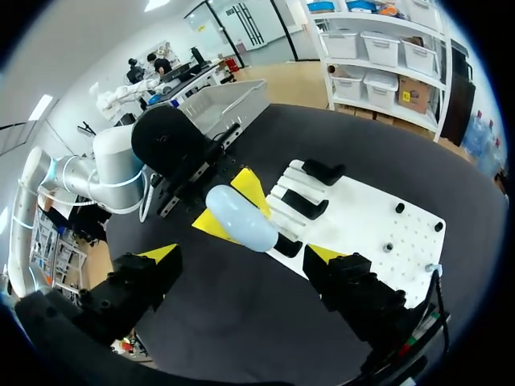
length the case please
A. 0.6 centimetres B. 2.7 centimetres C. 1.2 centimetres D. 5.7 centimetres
D
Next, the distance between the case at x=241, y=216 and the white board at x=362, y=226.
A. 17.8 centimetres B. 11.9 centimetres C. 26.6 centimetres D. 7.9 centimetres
A
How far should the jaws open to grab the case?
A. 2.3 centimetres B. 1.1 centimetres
A
